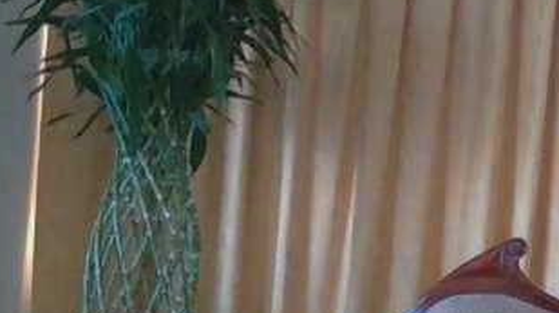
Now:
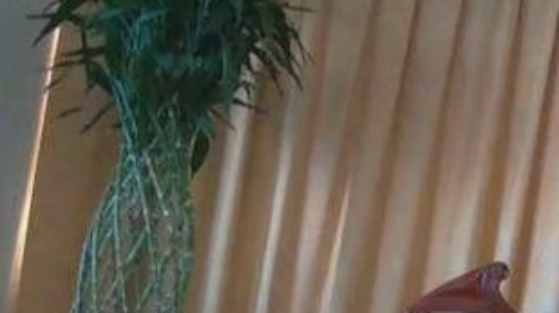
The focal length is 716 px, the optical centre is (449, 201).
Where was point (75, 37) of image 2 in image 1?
[58, 40]
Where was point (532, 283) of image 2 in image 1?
[553, 256]
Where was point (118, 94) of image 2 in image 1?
[107, 96]
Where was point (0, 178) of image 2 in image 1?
[1, 192]
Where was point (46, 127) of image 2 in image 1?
[41, 136]
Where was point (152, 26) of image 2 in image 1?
[134, 21]
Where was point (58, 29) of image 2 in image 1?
[42, 35]
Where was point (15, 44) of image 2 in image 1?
[2, 54]
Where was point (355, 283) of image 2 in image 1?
[371, 270]
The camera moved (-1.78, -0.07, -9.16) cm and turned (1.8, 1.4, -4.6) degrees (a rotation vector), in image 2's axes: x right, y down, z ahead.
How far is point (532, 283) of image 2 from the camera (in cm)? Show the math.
Match in image 1: (553, 256)
Lens distortion: small
Corrected for the turn = (553, 256) rotated by (-1.8, -1.4, 4.6) degrees = (530, 286)
Shift in y = 286 - 283 = 3 px, too small to triangulate
Depth by eye ≈ 262.9 cm
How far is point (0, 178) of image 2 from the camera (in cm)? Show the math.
Match in image 1: (1, 192)
Lens distortion: small
Corrected for the turn = (1, 192) rotated by (-1.8, -1.4, 4.6) degrees = (-22, 177)
Shift in x = -22 - 0 = -22 px
Pixels from centre = -22 - 449 = -471 px
Depth = (focal length · move right - pixels from centre · move ahead) / shift = (716 · (-1.78) - (-471) · (-9.16)) / (-22) = (-1274.48 - 4314.36) / (-22) = -5588.84 / (-22) = 254.0 cm
